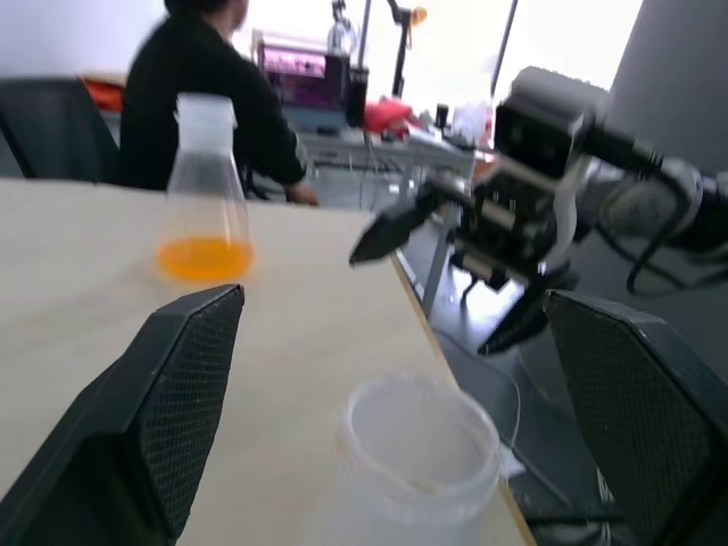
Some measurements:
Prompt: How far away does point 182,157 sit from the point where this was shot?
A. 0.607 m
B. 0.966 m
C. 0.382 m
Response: C

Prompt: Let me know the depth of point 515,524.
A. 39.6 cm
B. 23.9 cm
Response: B

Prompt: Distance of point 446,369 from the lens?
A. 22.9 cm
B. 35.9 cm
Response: B

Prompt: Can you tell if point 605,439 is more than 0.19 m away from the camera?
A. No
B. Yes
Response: A

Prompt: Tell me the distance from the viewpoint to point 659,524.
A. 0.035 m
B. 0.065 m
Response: B

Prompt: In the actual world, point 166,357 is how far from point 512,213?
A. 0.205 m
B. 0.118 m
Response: A

